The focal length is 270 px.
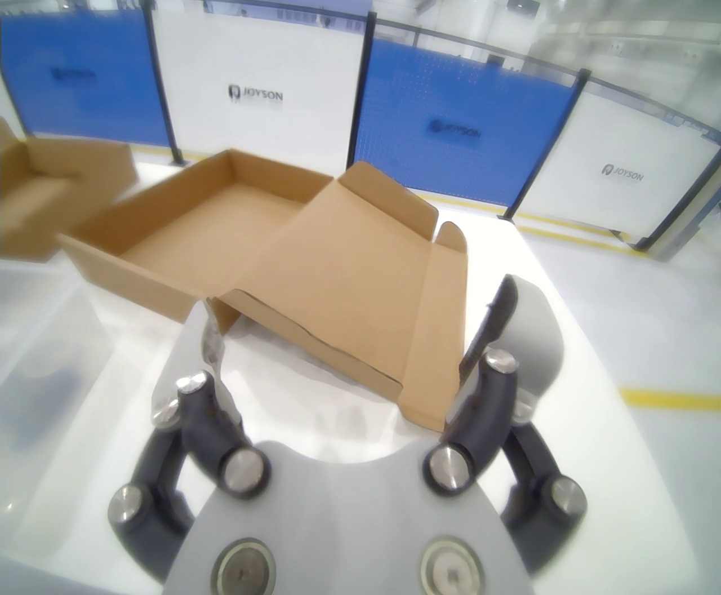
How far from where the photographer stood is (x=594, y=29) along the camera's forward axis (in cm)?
151.9

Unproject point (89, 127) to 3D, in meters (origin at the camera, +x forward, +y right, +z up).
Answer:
(2.164, -2.269, 1.393)

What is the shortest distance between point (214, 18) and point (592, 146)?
116.09 inches

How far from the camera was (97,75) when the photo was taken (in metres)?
1.870

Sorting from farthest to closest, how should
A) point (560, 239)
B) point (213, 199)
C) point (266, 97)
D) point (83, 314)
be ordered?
point (560, 239)
point (266, 97)
point (213, 199)
point (83, 314)

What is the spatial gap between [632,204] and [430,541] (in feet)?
11.864

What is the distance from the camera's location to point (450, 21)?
5.198 ft

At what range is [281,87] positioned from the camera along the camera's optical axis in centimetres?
189.0

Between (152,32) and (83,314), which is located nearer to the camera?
(83,314)

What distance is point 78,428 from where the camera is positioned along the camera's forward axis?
218 millimetres

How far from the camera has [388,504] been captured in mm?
53

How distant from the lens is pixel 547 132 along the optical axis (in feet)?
6.519

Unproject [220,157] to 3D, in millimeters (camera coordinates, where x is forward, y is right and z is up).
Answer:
(477, -236, 233)

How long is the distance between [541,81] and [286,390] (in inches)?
100.52

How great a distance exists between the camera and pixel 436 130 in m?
2.028

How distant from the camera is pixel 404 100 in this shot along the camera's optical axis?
1.897 metres

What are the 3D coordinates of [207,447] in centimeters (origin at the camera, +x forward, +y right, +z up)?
(6.7, -3.6, -4.0)

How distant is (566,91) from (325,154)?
184.2cm

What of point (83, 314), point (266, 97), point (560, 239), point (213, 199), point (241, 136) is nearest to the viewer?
point (83, 314)

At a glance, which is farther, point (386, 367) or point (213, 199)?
point (213, 199)

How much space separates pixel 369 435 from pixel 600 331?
7.161 ft

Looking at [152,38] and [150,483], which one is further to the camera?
[152,38]

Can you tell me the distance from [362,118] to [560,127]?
1530 mm
